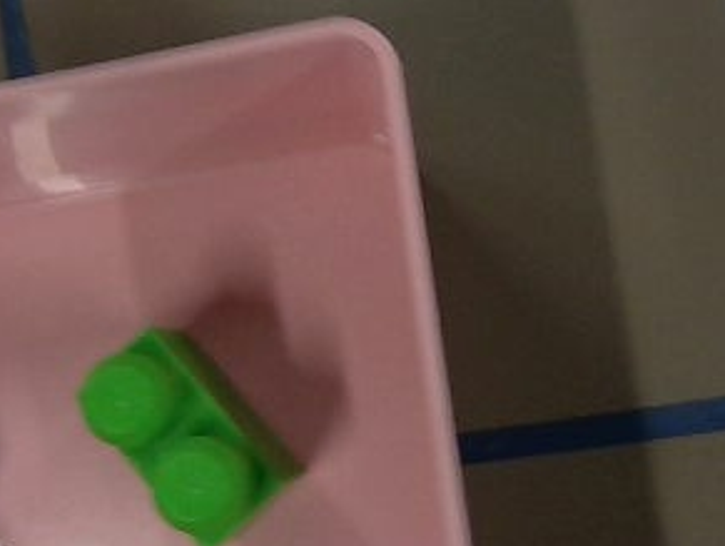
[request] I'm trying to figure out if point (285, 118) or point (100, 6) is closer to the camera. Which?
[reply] point (285, 118)
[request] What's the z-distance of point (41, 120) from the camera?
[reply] about 30.2 cm
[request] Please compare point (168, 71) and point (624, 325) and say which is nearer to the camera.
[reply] point (168, 71)
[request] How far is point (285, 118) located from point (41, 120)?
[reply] about 7.0 cm
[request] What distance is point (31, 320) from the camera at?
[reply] about 38.3 cm
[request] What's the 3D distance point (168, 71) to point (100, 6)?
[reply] about 12.4 cm
